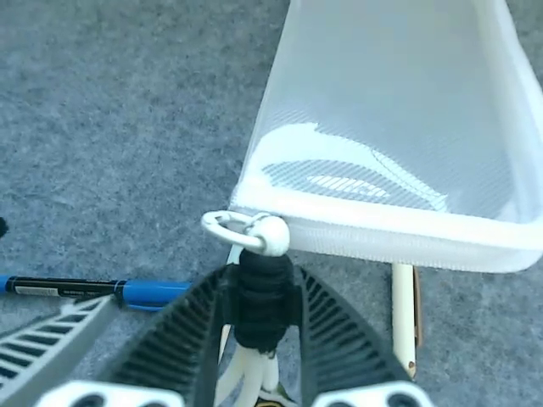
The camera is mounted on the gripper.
**Which has the larger distance to the camera, point column 64, row 182 or point column 337, row 153?**
Point column 64, row 182.

**Looking at this photo, what's the depth of the cream pencil seen at column 403, row 318 in inches? Round it.**
About 8 inches.

**Give the depth of point column 366, row 24 relative to the camera. Give it in inches. Round it.**
About 9 inches.

**Is distance camera to point column 93, row 119 smaller than 8.1 inches? Reply YES or NO.**
NO.

**Give me the range from the camera to point column 45, row 260. Give it in inches. Round it.**
About 9 inches.

**Need depth of point column 249, row 359 from the camera. Give it in inches. Round it.**
About 5 inches.

**In this picture, how far from the camera is point column 205, row 272 in inches? Round it.**
About 9 inches.

**Distance of the cream pencil seen at column 403, row 318 relative to point column 249, row 359 in inches? Round it.**
About 4 inches.

